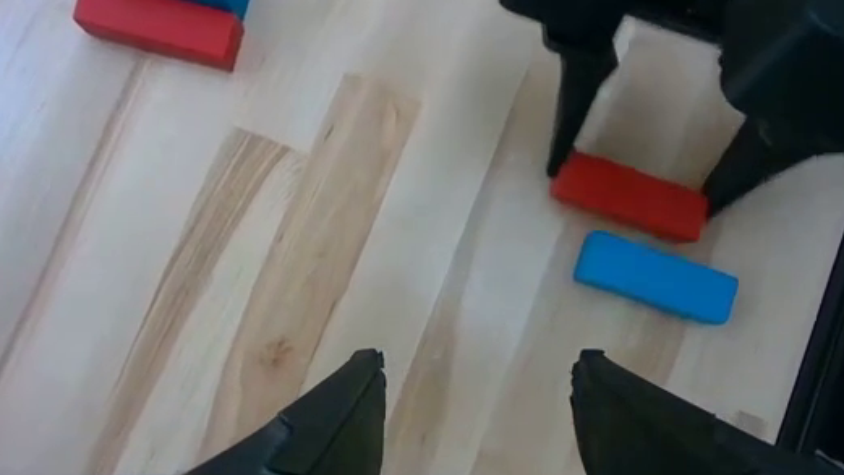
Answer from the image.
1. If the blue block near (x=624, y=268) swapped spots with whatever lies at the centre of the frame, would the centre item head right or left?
right
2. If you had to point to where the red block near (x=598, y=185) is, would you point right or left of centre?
right
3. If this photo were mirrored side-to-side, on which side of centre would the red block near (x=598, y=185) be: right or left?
left
